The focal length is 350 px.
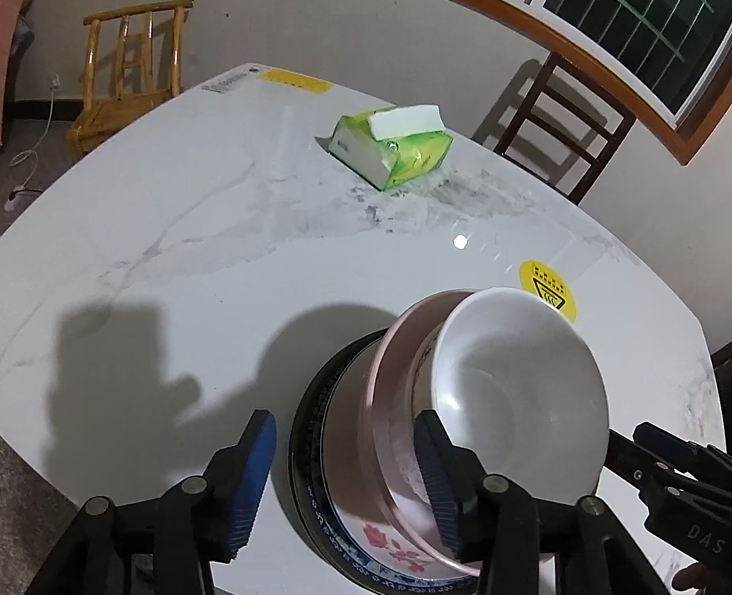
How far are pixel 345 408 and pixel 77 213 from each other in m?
0.327

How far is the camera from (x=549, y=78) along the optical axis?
0.827m

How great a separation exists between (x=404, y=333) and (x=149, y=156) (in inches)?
14.47

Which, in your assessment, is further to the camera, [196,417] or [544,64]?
[544,64]

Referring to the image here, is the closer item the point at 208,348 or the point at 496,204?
the point at 208,348

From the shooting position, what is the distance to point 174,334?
0.225 m

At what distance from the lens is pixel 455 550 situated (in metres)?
0.062

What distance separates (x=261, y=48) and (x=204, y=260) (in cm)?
109.6

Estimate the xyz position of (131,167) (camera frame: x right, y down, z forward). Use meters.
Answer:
(-0.261, -0.155, 0.308)

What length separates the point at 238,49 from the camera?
941 mm

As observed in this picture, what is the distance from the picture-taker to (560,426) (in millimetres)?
166

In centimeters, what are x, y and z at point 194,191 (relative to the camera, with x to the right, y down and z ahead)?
(-17.2, -11.2, 31.0)

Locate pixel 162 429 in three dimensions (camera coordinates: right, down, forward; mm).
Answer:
(-133, 84, 186)

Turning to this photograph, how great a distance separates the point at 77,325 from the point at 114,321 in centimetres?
3.5

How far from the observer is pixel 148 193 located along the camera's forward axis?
29.3 centimetres

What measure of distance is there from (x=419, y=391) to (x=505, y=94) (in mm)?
1154

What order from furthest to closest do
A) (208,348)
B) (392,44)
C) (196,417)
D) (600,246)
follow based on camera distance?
(392,44) → (600,246) → (208,348) → (196,417)

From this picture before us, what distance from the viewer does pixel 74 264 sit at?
0.226 metres

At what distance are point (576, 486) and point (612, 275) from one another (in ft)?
1.658

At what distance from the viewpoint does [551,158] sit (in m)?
1.046

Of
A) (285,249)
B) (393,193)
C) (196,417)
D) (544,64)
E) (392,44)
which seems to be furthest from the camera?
(392,44)

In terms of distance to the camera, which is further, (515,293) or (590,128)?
(590,128)

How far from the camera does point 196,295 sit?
0.248m
